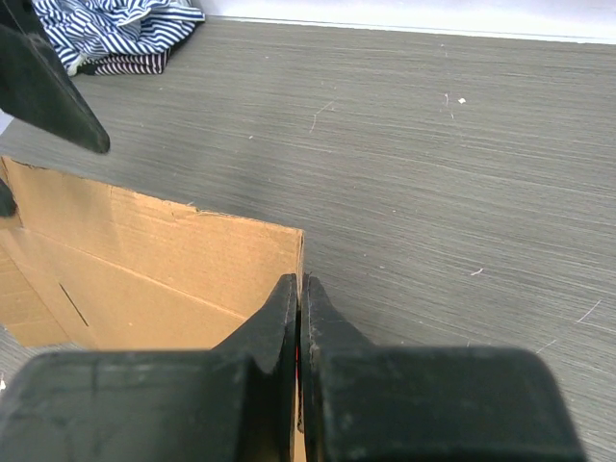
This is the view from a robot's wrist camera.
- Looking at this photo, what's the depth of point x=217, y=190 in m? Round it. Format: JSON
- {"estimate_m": 0.47}
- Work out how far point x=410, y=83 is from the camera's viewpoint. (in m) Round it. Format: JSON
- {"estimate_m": 0.47}
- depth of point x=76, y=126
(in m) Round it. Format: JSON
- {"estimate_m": 0.22}
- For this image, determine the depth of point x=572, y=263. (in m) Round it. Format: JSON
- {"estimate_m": 0.34}
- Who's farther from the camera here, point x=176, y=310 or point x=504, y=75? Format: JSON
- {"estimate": "point x=504, y=75"}
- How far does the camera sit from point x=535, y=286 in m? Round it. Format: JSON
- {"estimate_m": 0.34}
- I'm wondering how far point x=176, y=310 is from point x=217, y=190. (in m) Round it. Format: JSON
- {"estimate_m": 0.25}
